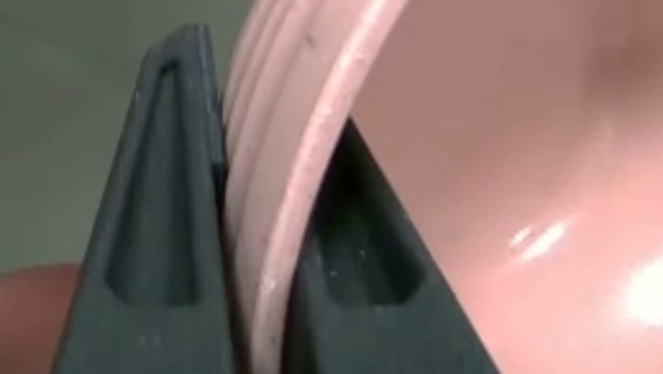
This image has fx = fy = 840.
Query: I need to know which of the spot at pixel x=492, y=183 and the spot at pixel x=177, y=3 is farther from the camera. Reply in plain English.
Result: Farther: the spot at pixel x=177, y=3
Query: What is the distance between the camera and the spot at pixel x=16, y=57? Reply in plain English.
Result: It's 57.9 centimeters away.
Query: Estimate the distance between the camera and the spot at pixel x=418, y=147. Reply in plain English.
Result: Its depth is about 15.9 centimeters.
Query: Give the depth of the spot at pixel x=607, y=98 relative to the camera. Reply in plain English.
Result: The camera is 17.4 centimeters from the spot at pixel x=607, y=98.
